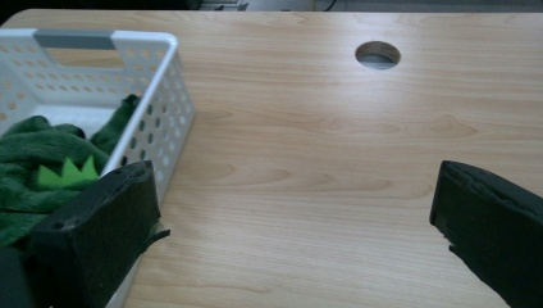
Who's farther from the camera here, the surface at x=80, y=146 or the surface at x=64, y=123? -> the surface at x=64, y=123
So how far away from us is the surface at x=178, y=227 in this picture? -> around 8.9 inches
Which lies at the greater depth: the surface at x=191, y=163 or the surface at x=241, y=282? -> the surface at x=191, y=163
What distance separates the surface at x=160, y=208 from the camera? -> around 9.3 inches
